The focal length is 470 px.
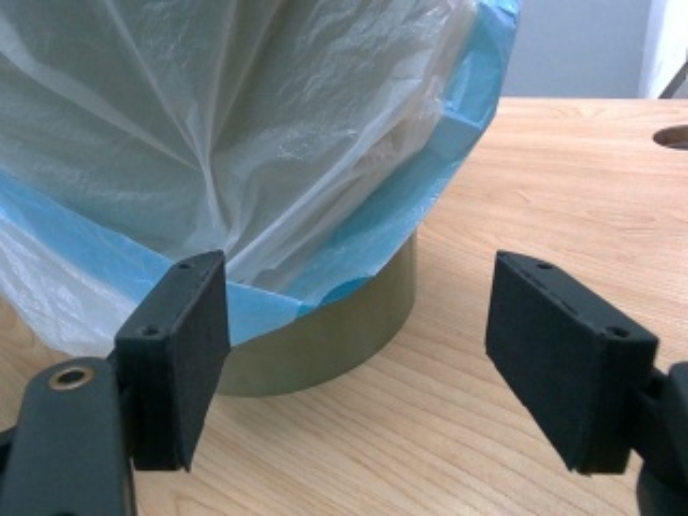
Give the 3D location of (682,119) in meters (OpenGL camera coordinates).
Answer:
(0.281, 0.116, -0.404)

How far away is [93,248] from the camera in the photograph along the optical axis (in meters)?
0.159

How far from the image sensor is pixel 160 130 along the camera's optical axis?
0.447 ft

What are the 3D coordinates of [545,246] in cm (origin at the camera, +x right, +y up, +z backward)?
(12.3, 0.7, -29.4)

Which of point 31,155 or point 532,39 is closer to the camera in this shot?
point 31,155

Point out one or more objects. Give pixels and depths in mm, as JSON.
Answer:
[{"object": "bin", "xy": [336, 347], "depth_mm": 224}]

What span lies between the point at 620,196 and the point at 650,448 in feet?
0.987

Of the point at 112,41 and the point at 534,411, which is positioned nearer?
the point at 534,411

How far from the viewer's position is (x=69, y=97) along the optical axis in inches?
5.12

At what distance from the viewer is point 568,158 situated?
0.384 meters

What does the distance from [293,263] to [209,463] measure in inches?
4.27

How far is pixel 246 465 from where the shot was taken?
0.661 ft

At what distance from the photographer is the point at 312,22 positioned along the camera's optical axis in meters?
0.134

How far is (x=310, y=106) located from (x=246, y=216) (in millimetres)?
40

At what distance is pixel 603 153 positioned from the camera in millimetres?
380

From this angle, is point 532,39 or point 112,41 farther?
point 532,39

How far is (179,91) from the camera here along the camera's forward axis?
0.419 feet

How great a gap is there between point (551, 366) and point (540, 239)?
236 millimetres
